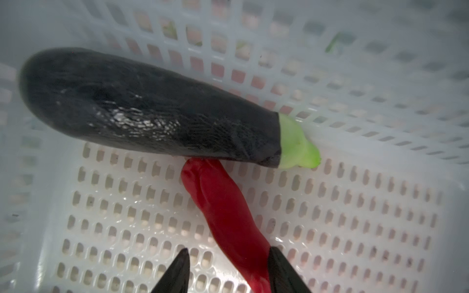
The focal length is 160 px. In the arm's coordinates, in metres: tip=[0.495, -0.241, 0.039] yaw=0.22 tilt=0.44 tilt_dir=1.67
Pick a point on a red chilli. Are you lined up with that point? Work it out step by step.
Red chilli: at (223, 210)
Where the gripper would land: (226, 253)
Gap right in the image ≈ -0.002 m
Gap up in the image ≈ 0.023 m
Image right, in the arm's axes = (cos(yaw), sin(yaw)) = (cos(0.22), sin(0.22)) = (0.976, 0.218)
Image up, in the arm's axes = (-sin(yaw), cos(yaw)) = (-0.218, 0.976)
Move = gap right × image right + gap up × image up = -0.002 × (0.976, 0.218) + 0.023 × (-0.218, 0.976) = (-0.007, 0.022) m
New position = tip + move = (0.495, -0.241) + (-0.007, 0.022) = (0.488, -0.219) m
Distance to move = √((-0.007)² + 0.022²) = 0.023 m
Lined up (within 0.02 m)? 0.023 ≥ 0.02, so no
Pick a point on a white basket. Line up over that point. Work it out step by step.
White basket: at (355, 203)
Where the gripper would land: (226, 253)
Gap right in the image ≈ 0.095 m
Gap up in the image ≈ 0.021 m
Image right, in the arm's axes = (cos(yaw), sin(yaw)) = (cos(0.22), sin(0.22)) = (0.976, 0.218)
Image up, in the arm's axes = (-sin(yaw), cos(yaw)) = (-0.218, 0.976)
Move = gap right × image right + gap up × image up = 0.095 × (0.976, 0.218) + 0.021 × (-0.218, 0.976) = (0.088, 0.041) m
New position = tip + move = (0.495, -0.241) + (0.088, 0.041) = (0.583, -0.200) m
Distance to move = √(0.088² + 0.041²) = 0.097 m
Already lined up (within 0.02 m)? 0.097 ≥ 0.02, so no
